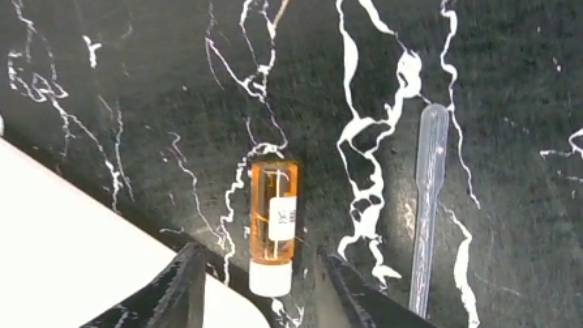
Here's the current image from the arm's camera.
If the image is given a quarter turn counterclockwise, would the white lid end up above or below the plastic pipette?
below

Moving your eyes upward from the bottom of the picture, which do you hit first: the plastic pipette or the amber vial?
the amber vial

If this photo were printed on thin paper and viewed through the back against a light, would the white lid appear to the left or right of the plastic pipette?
right

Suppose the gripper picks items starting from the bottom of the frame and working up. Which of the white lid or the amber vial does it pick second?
the amber vial

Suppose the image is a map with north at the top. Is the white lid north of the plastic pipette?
no

